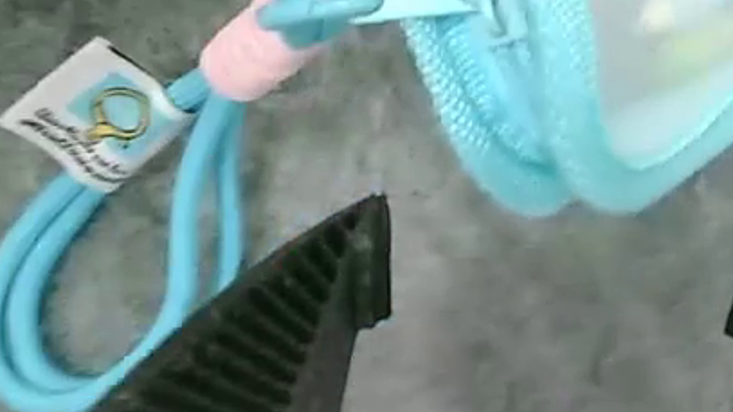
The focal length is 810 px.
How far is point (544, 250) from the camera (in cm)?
21.5
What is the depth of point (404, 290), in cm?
20.3
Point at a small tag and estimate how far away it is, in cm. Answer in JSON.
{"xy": [99, 114], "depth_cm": 17.6}
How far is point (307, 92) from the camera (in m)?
0.200
